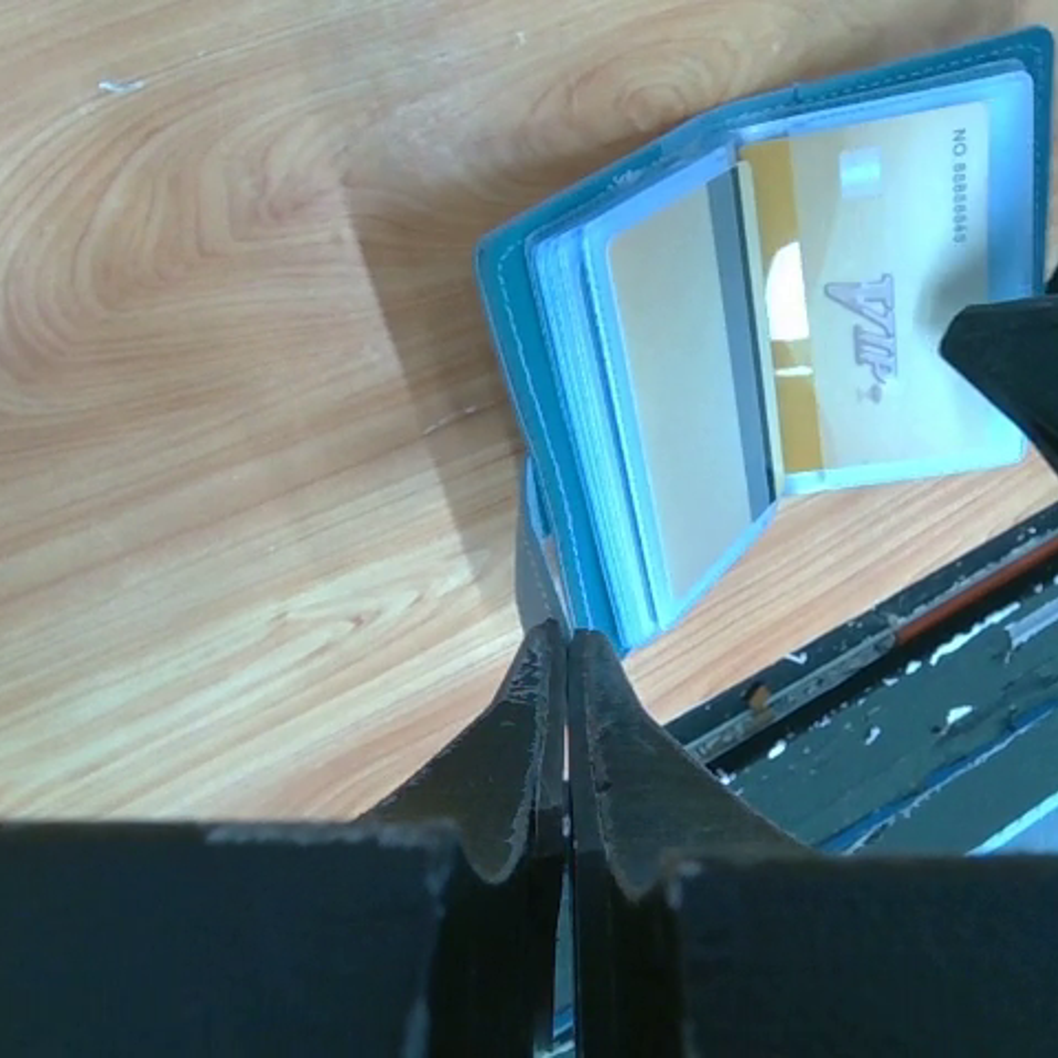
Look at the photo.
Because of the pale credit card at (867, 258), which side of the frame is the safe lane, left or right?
left

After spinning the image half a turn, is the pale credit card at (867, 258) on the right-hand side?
no

